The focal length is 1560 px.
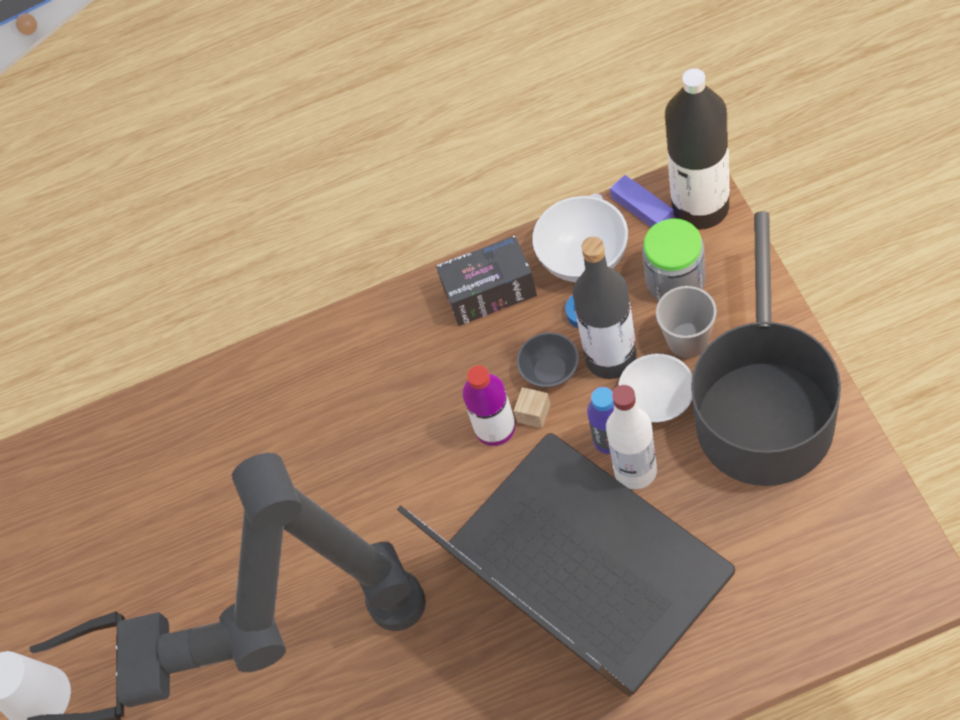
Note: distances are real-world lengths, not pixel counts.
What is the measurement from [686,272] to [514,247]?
0.264 metres

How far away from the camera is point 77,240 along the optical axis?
10.910 ft

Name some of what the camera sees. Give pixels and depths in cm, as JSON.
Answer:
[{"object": "bottle", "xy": [631, 440], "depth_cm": 207.0}]

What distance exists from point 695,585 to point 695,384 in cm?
27.6

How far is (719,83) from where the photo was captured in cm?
326.6

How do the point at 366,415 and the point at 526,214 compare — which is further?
the point at 526,214

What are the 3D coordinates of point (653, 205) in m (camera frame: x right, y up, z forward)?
(0.265, 0.236, 2.390)

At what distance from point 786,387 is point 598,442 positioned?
0.926 feet

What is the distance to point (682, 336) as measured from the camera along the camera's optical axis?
2.207 metres

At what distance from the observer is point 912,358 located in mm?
2895

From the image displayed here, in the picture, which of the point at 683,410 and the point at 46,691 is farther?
the point at 683,410

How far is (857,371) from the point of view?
9.512ft

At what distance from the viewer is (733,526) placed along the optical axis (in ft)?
7.048

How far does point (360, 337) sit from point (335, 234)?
0.880m

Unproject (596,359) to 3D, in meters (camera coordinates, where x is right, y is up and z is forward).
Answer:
(0.167, 0.001, 2.243)

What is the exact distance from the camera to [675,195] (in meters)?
2.342

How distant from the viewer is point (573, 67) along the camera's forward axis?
3.345 metres

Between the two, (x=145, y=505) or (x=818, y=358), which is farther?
(x=145, y=505)
